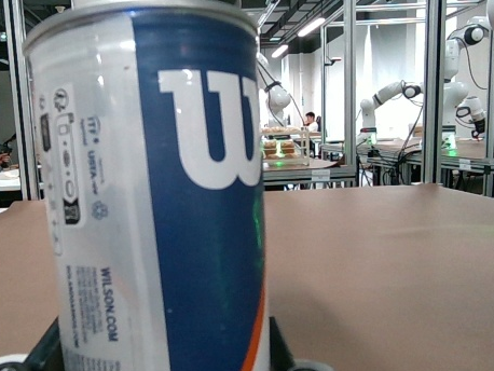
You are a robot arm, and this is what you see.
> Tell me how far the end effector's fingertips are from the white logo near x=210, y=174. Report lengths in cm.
8.9 centimeters
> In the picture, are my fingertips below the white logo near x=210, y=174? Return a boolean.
True
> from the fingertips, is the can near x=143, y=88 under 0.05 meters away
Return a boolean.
False
